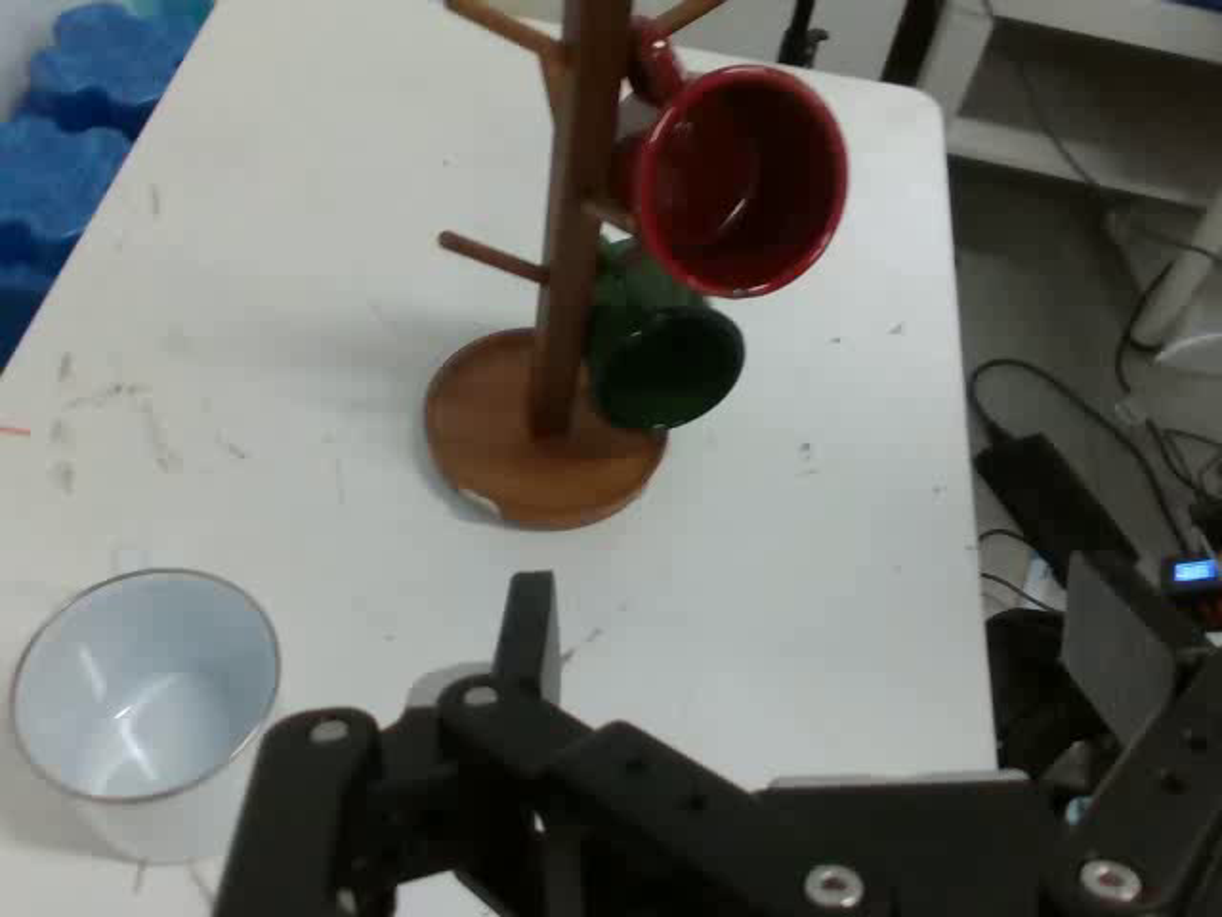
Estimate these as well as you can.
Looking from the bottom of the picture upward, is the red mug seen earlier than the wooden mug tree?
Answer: no
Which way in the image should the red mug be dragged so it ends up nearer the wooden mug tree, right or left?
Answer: left
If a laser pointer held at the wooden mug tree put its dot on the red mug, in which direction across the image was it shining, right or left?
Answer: right
